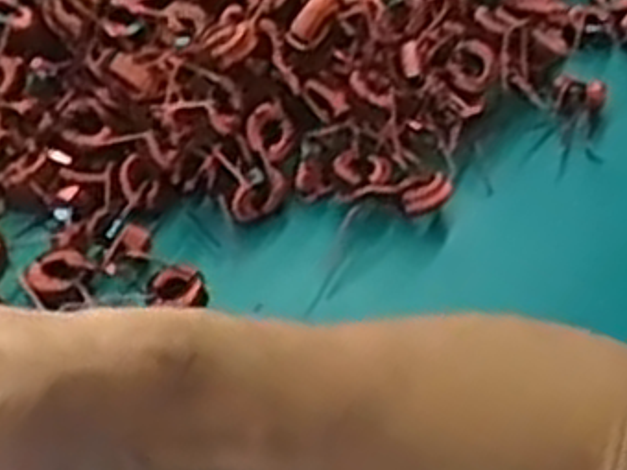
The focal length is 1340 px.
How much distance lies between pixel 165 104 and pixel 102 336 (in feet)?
0.90

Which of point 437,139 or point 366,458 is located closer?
point 366,458

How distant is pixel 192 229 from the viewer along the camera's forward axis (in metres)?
0.60

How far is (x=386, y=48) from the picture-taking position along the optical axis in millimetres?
613

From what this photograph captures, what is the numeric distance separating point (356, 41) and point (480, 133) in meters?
0.08

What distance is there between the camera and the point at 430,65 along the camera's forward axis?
0.63 m

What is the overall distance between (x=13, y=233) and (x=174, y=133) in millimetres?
82

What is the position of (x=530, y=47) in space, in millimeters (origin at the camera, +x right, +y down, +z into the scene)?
(110, -95, 670)

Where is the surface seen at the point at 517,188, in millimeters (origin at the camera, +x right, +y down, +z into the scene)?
(97, -22, 636)

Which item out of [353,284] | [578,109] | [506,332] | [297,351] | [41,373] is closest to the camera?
[41,373]

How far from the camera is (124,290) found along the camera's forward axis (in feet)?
1.85

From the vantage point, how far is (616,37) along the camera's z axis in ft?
2.31

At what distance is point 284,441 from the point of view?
374 mm

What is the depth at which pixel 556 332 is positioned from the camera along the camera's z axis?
1.463 feet

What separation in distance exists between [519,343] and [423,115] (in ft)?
0.69

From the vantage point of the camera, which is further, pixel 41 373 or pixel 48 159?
pixel 48 159

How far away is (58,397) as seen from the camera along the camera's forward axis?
0.32m

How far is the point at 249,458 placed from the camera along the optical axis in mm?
367

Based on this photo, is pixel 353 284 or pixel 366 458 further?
pixel 353 284

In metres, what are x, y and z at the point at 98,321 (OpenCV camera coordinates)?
(-0.053, 0.021, 0.335)

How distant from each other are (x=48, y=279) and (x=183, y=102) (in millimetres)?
96

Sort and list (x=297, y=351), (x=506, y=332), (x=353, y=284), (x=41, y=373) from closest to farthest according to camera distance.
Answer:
1. (x=41, y=373)
2. (x=297, y=351)
3. (x=506, y=332)
4. (x=353, y=284)

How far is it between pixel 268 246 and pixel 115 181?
0.244 feet
